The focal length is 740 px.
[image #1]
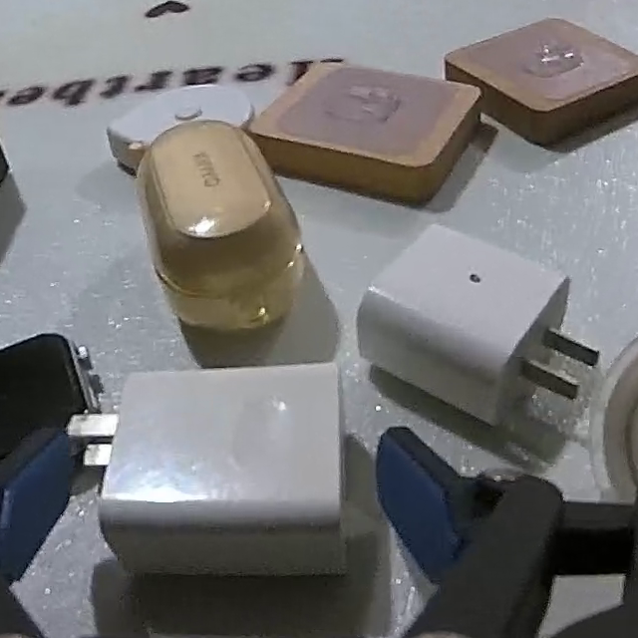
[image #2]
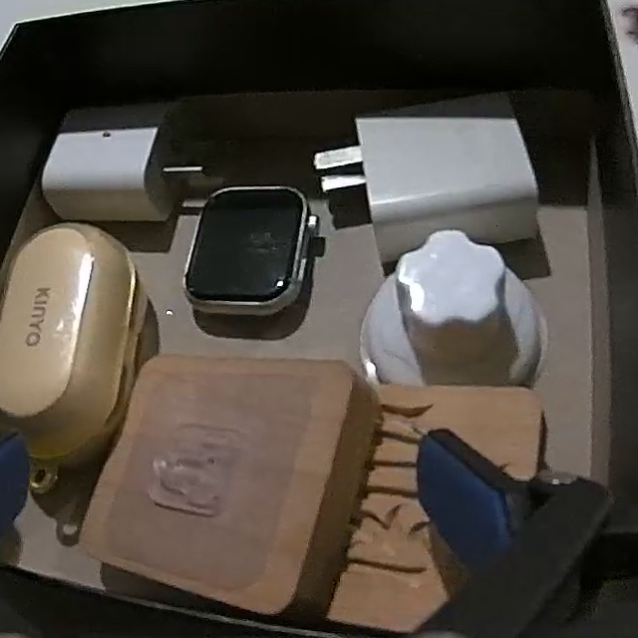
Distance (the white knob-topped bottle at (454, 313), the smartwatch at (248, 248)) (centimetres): 8
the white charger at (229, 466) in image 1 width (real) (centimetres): 5
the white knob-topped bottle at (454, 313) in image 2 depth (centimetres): 18
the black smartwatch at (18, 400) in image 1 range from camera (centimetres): 20
